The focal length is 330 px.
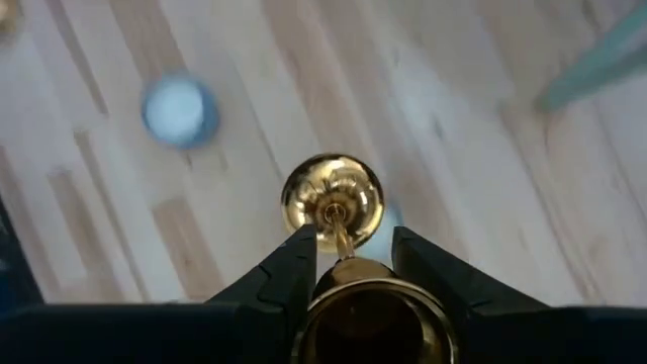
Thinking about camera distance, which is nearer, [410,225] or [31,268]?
[410,225]

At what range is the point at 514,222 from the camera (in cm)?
28.8

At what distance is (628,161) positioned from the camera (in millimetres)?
278

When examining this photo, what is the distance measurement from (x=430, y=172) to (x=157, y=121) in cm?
24.5

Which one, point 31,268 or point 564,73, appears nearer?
point 564,73

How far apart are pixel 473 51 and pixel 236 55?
0.711 feet

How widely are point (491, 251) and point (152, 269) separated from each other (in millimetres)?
321

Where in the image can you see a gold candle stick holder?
[334, 206]

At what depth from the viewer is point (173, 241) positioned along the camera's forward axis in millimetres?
318

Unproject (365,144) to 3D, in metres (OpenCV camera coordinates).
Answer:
(0.038, -0.035, 0.299)

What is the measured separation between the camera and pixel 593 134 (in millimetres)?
280

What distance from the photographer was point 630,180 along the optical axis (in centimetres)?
27.8

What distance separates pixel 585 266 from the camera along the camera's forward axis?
28.3 centimetres

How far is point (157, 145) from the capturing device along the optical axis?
1.043ft

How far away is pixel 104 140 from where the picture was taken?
1.060 feet

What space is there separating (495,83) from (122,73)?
0.352 meters

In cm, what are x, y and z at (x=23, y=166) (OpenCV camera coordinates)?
(-30.7, -1.7, 33.2)

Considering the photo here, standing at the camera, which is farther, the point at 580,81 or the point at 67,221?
the point at 67,221
